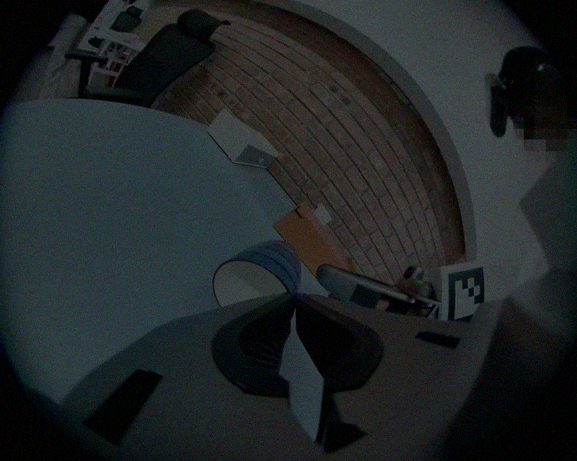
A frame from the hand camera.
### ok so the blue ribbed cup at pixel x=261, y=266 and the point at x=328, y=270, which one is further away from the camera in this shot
point at x=328, y=270

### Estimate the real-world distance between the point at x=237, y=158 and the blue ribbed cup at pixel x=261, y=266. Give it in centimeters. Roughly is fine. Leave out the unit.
32

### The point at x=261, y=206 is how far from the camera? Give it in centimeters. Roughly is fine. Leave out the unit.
31

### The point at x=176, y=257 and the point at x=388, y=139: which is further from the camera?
point at x=388, y=139

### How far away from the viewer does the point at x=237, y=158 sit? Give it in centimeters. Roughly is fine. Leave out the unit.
31

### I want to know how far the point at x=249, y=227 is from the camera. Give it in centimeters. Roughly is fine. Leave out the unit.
23

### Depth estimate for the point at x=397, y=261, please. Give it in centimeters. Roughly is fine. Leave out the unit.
57

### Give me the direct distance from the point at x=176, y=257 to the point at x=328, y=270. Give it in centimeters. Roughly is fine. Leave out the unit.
16

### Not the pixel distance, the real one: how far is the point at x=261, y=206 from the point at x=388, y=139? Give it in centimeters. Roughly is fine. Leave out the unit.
55

